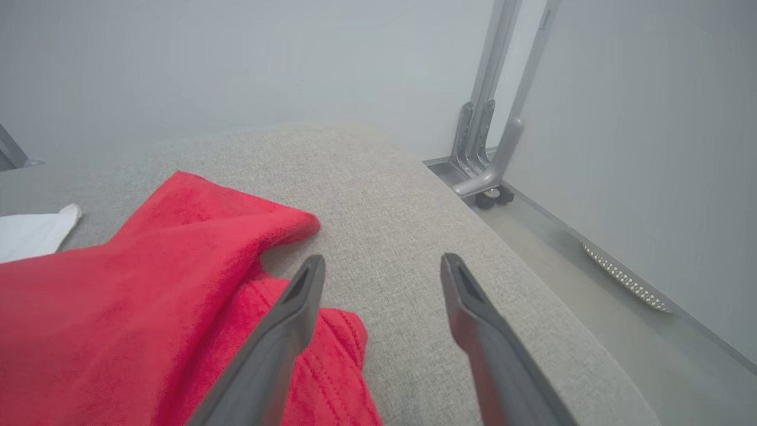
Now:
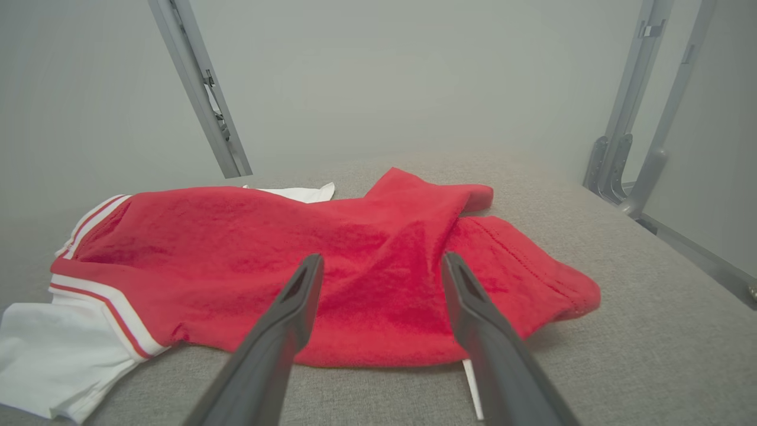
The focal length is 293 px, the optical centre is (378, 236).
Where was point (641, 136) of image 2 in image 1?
[502, 102]
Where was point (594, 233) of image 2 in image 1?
[439, 262]
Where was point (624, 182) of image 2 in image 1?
[488, 147]
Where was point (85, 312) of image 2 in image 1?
out of view
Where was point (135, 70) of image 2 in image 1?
out of view
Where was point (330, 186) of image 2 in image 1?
[71, 209]
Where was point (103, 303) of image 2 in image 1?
out of view
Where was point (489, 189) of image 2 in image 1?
[307, 216]
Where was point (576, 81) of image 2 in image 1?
[442, 41]
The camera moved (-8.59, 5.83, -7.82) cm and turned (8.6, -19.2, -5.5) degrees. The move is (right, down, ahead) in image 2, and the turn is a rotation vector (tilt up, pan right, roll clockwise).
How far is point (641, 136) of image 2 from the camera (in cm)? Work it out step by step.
Match in image 1: (502, 102)
Lens distortion: too large to triangulate
Depth ≈ 75.0 cm
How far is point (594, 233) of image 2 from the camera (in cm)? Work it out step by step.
Match in image 1: (439, 262)
Lens distortion: small
Corrected for the turn = (439, 262) rotated by (-8.6, 19.2, 5.5) degrees = (552, 327)
Parallax in y = 327 - 233 = 94 px
Pixels from centre = 327 - 236 = 91 px
Depth = (focal length × move down - pixels from centre × move ahead) / parallax = (293 × 5.83 - 91 × (-7.82)) / 94 = (1708.19 - (-711.62)) / 94 = 2419.81 / 94 = 25.7 cm
